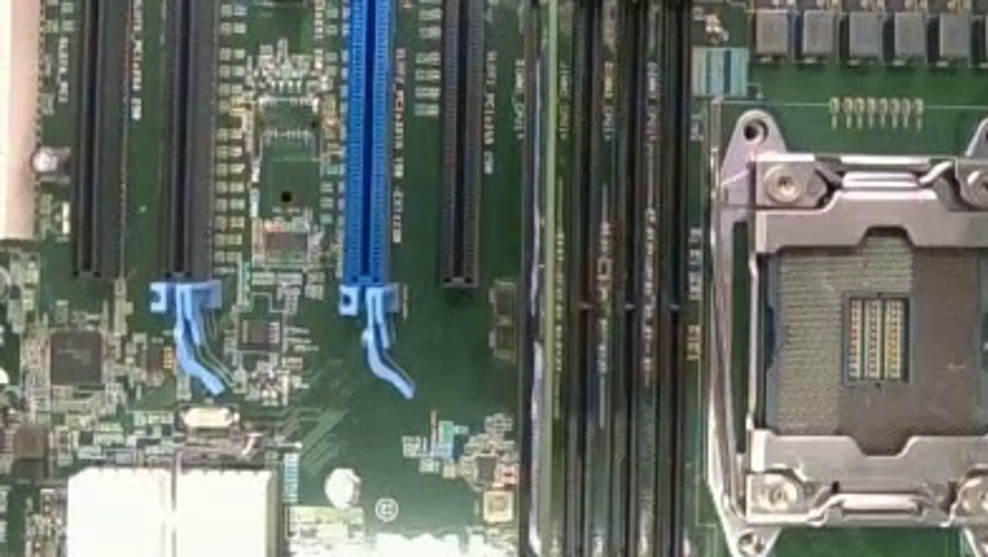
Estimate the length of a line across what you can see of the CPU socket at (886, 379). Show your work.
Real size ≈ 8.3 cm
Opposite edges: (885, 524), (889, 156)
Apparent size = sqrt((889 - 885)^2 + (524 - 156)^2) = 368 px
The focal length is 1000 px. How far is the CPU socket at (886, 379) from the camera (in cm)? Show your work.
Depth = focal length * real size / apparent size = 1000 * 8.3 / 368 = 22.6 cm
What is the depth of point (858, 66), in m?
0.229
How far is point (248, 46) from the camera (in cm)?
22.8
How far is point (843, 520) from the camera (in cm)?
22.2
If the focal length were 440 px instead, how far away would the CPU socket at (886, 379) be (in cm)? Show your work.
Depth = focal length * real size / apparent size = 440 * 8.3 / 368 = 9.9 cm
